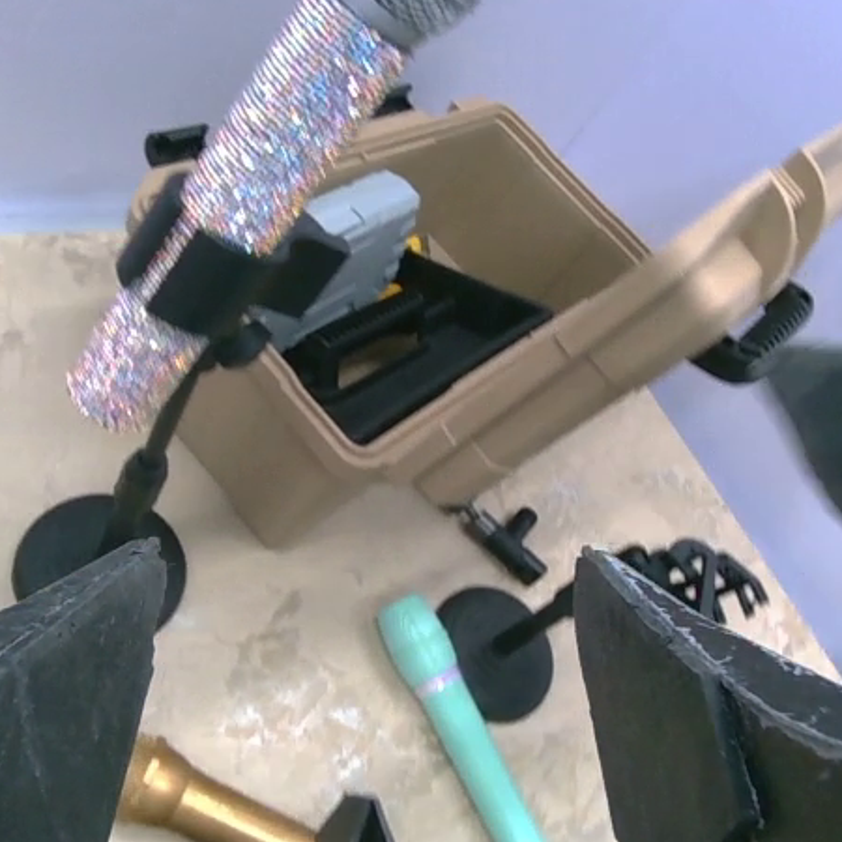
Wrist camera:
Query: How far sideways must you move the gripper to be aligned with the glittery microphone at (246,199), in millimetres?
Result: left by 48 millimetres
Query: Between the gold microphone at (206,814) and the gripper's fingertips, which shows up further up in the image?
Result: the gripper's fingertips
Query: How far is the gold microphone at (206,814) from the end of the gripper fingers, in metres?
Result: approx. 0.381 metres
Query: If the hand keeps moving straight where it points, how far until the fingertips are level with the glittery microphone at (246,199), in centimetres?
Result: approx. 15.9 centimetres
